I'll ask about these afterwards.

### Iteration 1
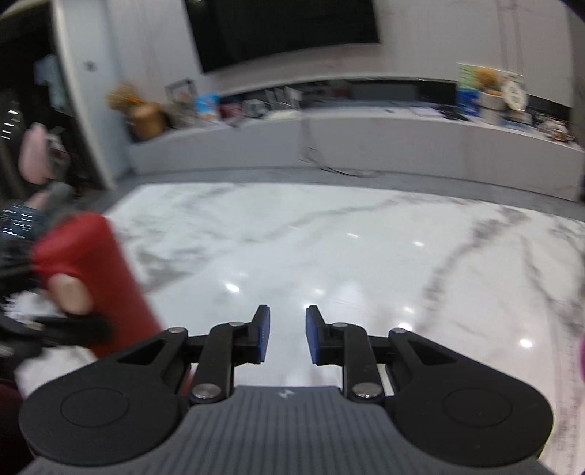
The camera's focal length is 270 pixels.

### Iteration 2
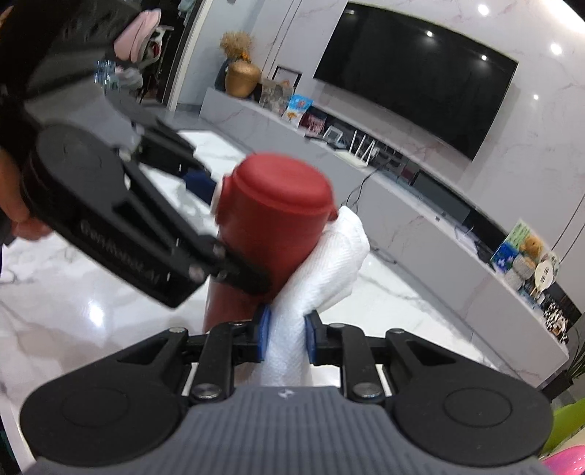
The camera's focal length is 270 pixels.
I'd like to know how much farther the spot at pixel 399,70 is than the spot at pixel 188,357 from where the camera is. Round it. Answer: 121 centimeters
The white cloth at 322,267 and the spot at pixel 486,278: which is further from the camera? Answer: the spot at pixel 486,278
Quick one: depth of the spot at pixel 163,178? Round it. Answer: 45 centimeters
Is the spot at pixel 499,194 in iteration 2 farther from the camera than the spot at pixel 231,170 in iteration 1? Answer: no
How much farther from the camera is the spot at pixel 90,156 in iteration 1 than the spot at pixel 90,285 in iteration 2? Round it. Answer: 180 centimeters
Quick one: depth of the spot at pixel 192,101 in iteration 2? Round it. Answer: 236 centimeters
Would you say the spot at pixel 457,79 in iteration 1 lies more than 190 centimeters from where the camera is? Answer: no
